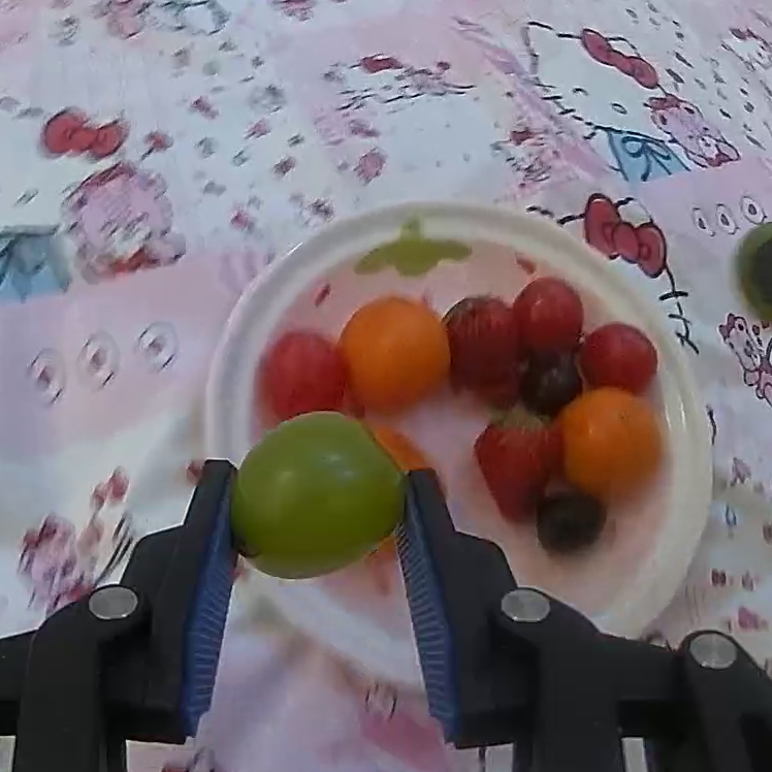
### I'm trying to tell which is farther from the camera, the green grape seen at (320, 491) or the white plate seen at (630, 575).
white plate

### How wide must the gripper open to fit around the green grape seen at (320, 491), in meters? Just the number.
0.032

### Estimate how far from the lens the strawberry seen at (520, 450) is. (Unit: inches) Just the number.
8.5

